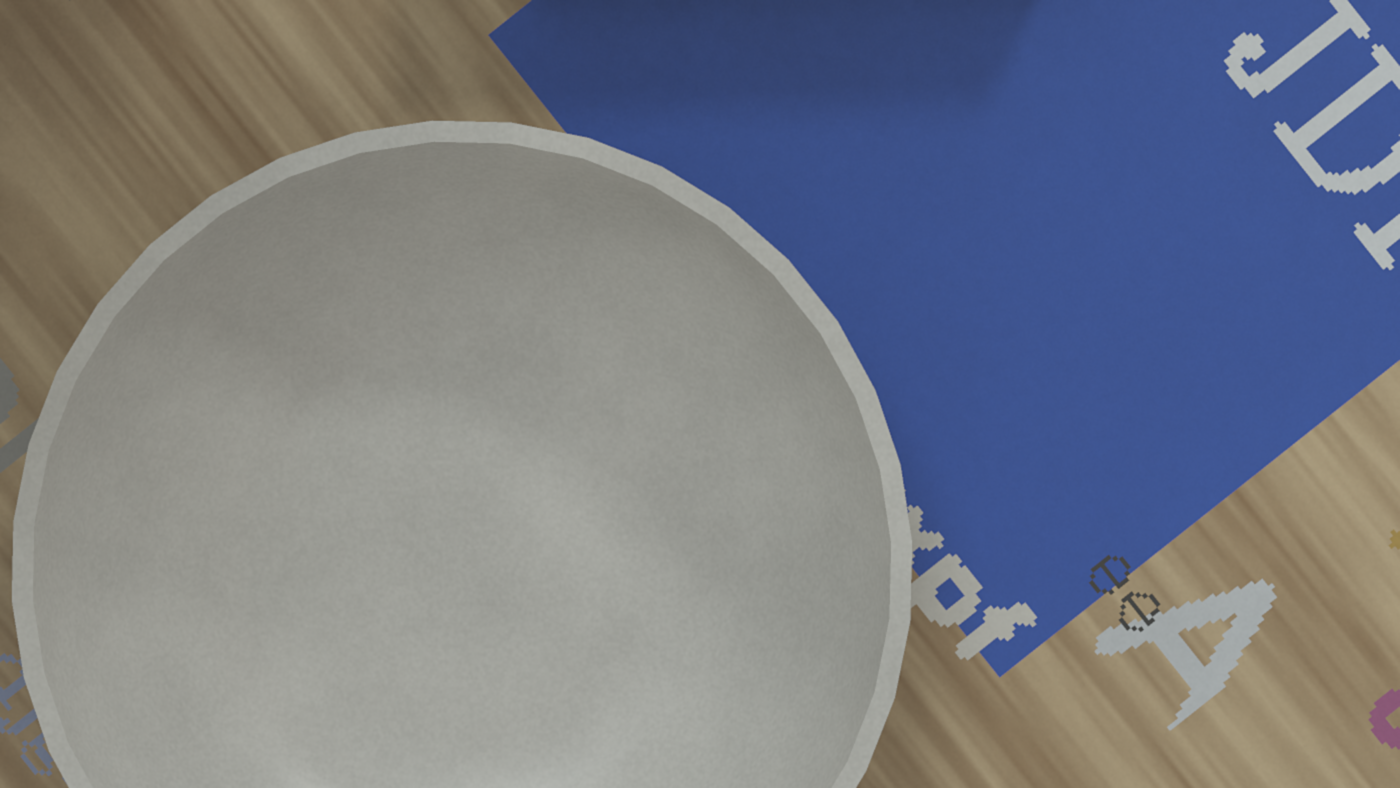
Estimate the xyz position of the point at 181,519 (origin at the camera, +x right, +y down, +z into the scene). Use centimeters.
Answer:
(-7.7, 1.9, 85.0)

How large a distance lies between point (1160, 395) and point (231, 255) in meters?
0.140

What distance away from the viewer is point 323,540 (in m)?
0.855

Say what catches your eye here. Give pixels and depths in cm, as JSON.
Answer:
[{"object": "bowl", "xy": [461, 490], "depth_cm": 85.5}]

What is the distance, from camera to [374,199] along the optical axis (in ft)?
2.748

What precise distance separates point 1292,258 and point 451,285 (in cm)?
12.5

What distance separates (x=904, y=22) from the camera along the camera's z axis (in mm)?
857

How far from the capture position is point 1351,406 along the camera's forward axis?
858 millimetres

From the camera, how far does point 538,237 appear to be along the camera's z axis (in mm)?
844

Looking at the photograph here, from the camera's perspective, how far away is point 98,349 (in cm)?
82.4

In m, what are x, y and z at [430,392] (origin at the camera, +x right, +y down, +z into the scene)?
(-0.040, 0.000, 0.854)

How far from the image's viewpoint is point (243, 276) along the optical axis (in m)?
0.840

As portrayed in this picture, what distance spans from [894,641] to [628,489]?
0.175 feet

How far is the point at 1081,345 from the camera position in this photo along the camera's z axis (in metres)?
0.858

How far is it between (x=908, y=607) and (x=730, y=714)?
40 millimetres
